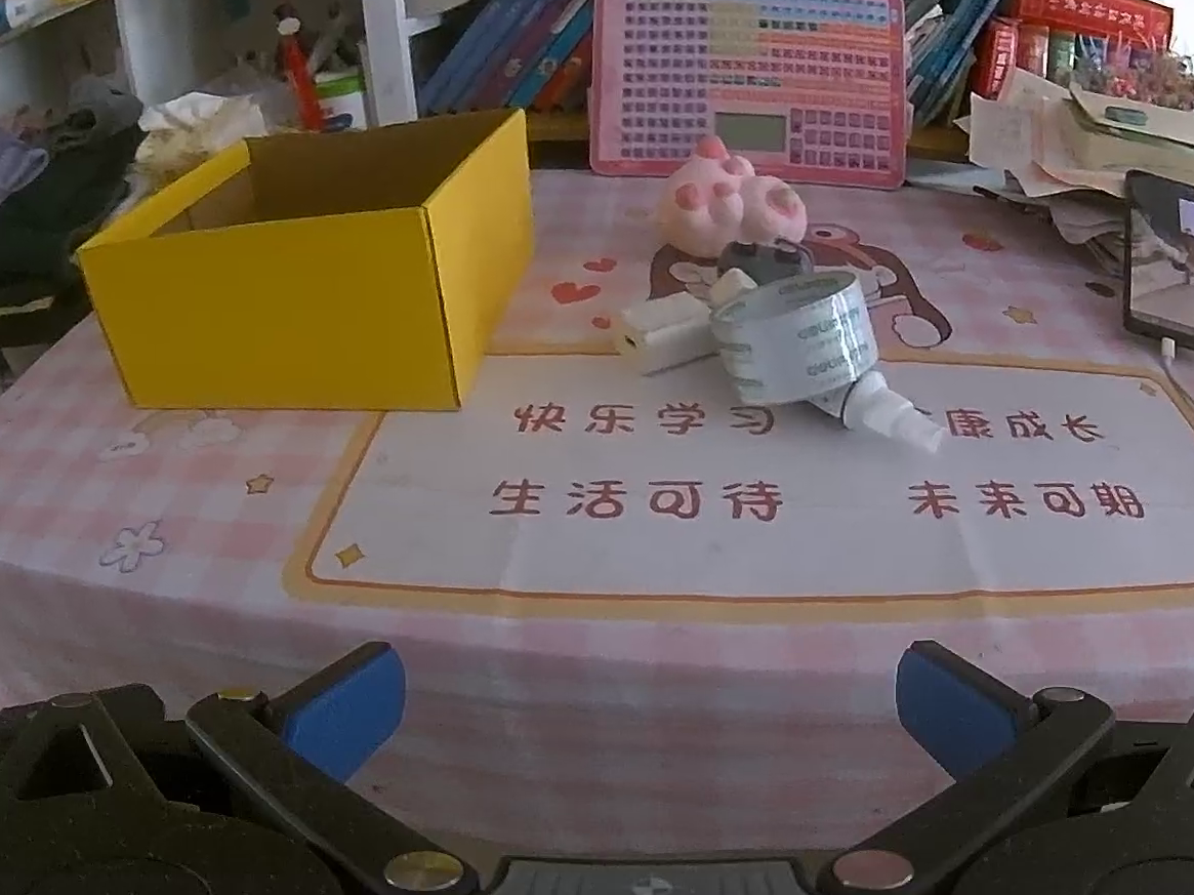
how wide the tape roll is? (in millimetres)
79 mm
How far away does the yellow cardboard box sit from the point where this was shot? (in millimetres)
359 mm
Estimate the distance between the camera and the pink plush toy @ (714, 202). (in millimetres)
521 mm
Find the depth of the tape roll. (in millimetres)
364 mm
